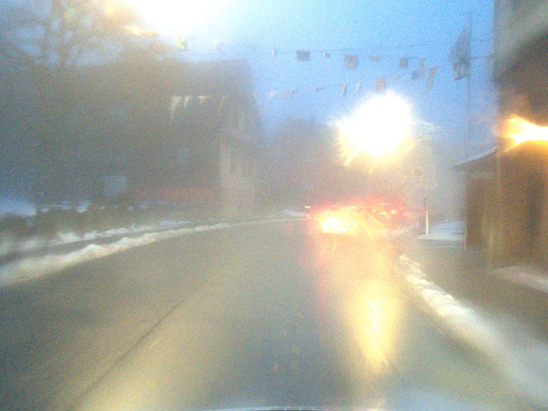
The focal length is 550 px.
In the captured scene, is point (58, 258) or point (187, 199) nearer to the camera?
point (58, 258)

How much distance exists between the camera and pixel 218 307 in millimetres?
7812

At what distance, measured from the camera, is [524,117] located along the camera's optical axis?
13.1 metres

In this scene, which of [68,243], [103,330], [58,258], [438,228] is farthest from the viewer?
[438,228]

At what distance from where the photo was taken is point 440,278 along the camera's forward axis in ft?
35.6

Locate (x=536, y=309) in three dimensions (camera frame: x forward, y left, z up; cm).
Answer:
(766, -366, -139)

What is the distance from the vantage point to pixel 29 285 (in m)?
9.34

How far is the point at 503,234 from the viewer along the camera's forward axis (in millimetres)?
14360

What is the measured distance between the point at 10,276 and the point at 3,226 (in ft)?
16.0

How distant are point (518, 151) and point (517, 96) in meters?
1.33

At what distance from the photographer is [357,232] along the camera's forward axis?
2198cm

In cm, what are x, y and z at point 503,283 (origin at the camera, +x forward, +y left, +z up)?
(1027, -430, -138)

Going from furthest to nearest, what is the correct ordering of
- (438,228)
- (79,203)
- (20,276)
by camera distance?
(438,228) → (79,203) → (20,276)

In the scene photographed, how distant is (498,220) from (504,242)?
775 mm

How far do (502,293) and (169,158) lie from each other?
86.3 feet

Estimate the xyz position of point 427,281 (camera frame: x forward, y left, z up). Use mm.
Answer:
(10031, -2806, -1323)

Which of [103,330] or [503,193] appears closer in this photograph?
[103,330]

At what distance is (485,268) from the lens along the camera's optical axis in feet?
40.5

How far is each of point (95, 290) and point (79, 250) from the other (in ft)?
14.2

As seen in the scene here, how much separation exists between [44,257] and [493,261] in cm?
985

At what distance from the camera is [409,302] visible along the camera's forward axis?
28.5 ft

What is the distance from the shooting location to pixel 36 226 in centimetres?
1452

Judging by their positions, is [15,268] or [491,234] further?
[491,234]
